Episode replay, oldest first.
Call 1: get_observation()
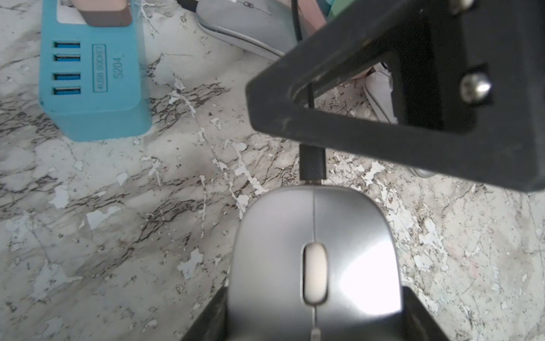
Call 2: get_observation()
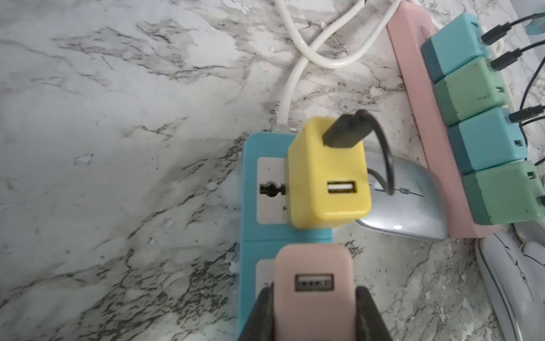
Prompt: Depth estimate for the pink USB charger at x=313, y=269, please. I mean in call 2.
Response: 8.0 cm

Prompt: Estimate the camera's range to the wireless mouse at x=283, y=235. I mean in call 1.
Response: 8.4 cm

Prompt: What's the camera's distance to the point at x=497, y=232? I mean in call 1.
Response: 23.0 cm

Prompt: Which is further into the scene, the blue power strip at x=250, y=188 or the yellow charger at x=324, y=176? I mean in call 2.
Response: the blue power strip

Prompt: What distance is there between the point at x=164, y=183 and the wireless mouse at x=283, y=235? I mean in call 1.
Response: 12.7 cm

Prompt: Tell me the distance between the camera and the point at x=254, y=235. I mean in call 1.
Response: 8.5 cm

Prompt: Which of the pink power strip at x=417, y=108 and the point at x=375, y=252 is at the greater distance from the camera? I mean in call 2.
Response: the pink power strip at x=417, y=108

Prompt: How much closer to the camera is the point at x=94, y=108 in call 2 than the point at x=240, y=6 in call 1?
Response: 8.5 cm

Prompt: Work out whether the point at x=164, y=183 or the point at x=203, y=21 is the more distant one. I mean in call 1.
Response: the point at x=203, y=21

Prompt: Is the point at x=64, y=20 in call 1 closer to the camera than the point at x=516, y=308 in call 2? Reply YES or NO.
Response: YES

